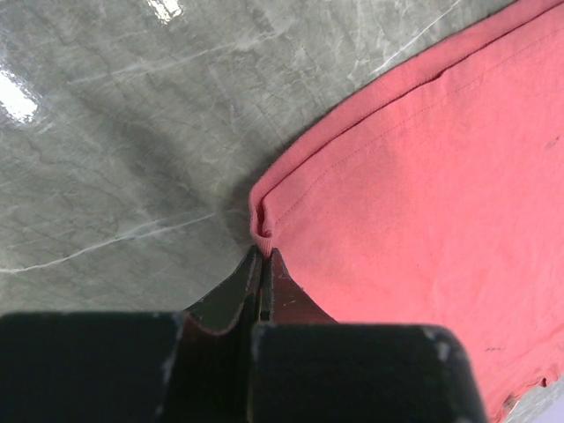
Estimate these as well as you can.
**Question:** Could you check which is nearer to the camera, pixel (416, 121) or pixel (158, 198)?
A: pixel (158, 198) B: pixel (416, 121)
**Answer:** A

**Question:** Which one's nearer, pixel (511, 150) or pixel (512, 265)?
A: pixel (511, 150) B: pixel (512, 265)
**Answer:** A

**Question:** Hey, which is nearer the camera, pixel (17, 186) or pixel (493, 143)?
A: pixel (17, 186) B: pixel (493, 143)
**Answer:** A

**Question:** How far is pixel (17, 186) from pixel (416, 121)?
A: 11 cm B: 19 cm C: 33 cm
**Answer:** B

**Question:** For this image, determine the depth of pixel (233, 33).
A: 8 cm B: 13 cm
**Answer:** B

